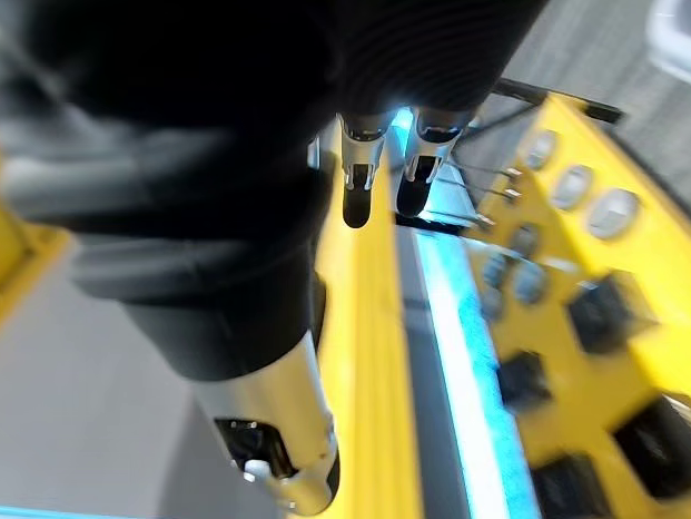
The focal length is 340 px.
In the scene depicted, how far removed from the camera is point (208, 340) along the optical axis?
70 mm

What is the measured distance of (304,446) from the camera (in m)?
0.089

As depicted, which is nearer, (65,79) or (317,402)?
(65,79)

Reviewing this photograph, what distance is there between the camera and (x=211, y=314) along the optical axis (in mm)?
67

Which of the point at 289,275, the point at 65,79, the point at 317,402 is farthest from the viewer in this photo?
the point at 317,402

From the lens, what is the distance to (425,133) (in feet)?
0.443

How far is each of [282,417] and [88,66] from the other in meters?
0.075

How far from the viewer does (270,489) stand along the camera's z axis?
9.1 cm

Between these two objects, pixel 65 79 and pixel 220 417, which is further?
pixel 220 417

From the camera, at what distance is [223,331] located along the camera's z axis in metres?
0.069

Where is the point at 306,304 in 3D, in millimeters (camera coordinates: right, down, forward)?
(-9, 10, 77)

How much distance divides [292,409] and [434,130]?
0.109 m

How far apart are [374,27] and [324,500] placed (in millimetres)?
129

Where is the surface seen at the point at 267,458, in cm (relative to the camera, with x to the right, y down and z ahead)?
(-2.0, 5.2, 8.4)

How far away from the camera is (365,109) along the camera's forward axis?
0.293 ft

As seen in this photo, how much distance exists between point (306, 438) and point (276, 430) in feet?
0.040

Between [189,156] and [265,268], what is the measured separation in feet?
0.079

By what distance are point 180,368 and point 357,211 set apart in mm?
125

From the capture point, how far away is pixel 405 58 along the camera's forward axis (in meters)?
0.081

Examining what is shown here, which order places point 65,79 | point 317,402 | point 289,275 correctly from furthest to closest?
point 317,402 → point 289,275 → point 65,79

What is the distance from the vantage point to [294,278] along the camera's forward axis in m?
0.069

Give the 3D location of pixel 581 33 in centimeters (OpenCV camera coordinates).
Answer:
(64.3, -61.4, 96.5)

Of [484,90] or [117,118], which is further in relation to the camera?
[484,90]
